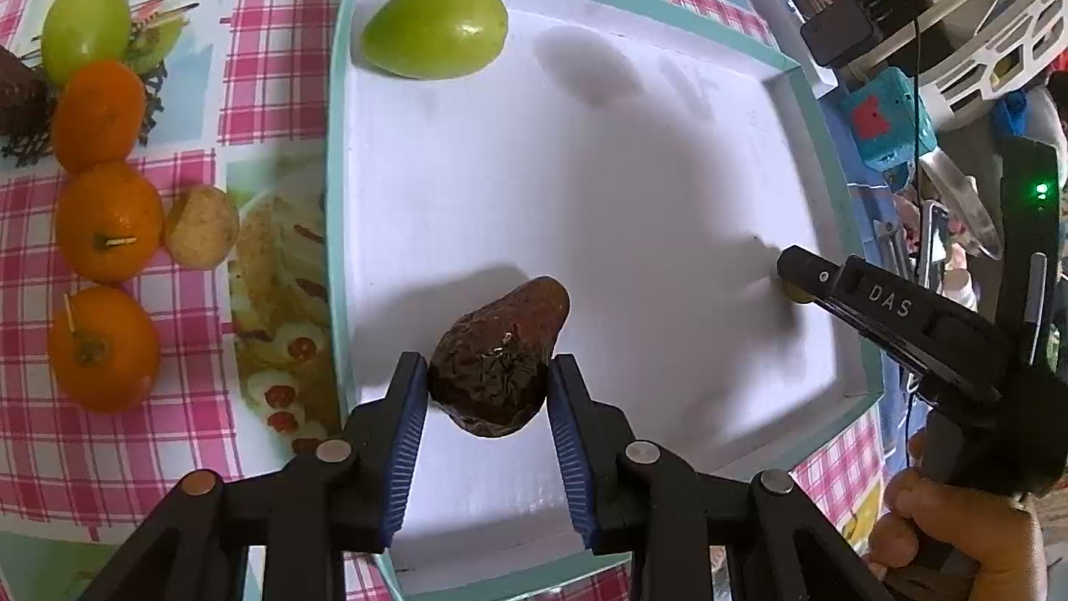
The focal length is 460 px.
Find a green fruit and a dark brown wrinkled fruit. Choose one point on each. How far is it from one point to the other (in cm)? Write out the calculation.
Green fruit: pixel (438, 29), depth ~ 13.8 cm
Dark brown wrinkled fruit: pixel (488, 371), depth ~ 10.5 cm
Offset across the image ~ 10.2 cm
Depth offset = 13.8 - 10.5 = 3.3 cm
Straight-line distance = sqrt(offset across the image**2 + depth offset**2) = sqrt(10.2**2 + 3.3**2) = 10.7 cm
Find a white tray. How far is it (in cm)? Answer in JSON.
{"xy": [636, 153], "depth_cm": 19.2}
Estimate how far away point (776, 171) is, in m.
0.233
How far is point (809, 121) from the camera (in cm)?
24.0
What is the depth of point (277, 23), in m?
0.154
